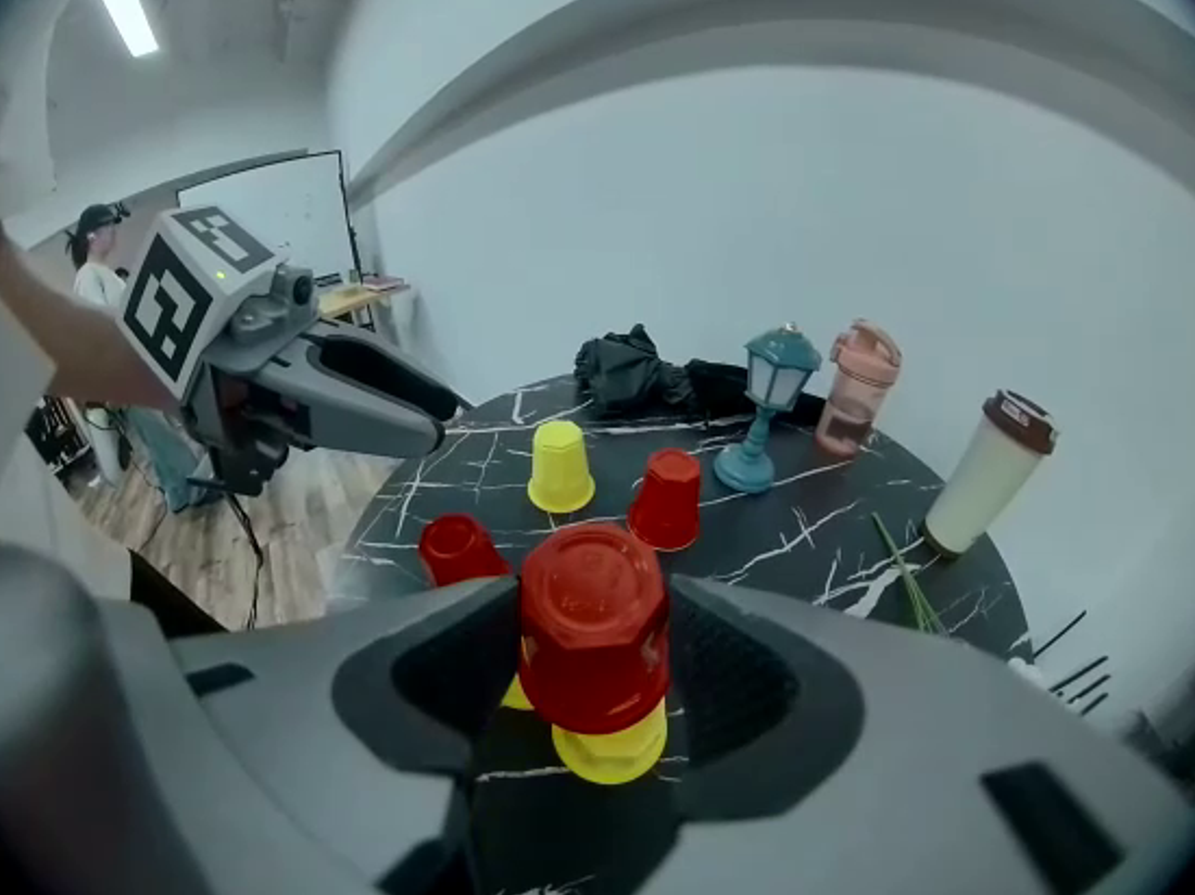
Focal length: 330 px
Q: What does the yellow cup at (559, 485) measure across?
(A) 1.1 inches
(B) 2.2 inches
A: (B)
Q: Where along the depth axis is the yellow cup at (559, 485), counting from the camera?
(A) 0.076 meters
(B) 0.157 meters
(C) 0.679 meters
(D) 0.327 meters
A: (D)
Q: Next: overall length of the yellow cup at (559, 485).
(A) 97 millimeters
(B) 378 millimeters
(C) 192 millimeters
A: (A)
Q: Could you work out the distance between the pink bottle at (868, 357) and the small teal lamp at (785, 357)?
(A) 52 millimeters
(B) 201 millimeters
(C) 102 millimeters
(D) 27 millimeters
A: (B)
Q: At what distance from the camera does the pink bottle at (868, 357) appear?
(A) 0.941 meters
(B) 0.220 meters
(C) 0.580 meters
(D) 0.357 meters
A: (D)
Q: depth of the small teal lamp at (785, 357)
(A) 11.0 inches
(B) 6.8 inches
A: (A)
